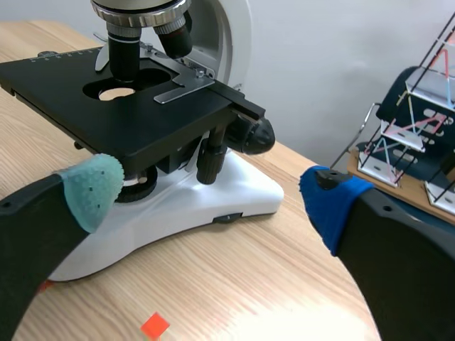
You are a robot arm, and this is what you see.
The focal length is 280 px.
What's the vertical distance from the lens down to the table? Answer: ~11.8 inches
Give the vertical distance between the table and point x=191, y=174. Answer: ~2.8 inches
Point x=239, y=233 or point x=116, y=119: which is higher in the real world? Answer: point x=116, y=119
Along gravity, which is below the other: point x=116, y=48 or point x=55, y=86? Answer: point x=55, y=86
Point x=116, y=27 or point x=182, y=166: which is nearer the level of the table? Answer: point x=182, y=166
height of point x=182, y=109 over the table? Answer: ~7.4 inches
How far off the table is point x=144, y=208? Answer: ~2.7 inches
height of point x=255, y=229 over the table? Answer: ~0.0 inches
